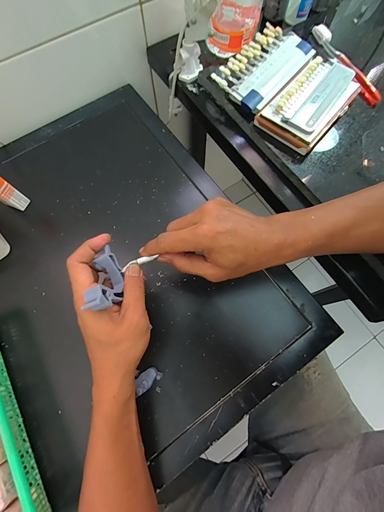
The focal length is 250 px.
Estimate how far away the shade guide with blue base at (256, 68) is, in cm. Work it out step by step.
Edge pixels: (296, 34), (231, 99)
Real size: about 15.0 cm
Size in the image = sqrt((296 - 231)^2 + (99 - 34)^2) = 92 px
Distance = focal length * real size / size in the image = 250 * 15.0 / 92 = 40.8 cm
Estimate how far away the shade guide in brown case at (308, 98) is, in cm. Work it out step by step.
Edge pixels: (343, 64), (277, 140)
Real size: about 15.2 cm
Size in the image = sqrt((343 - 277)^2 + (140 - 64)^2) = 101 px
Distance = focal length * real size / size in the image = 250 * 15.2 / 101 = 37.6 cm
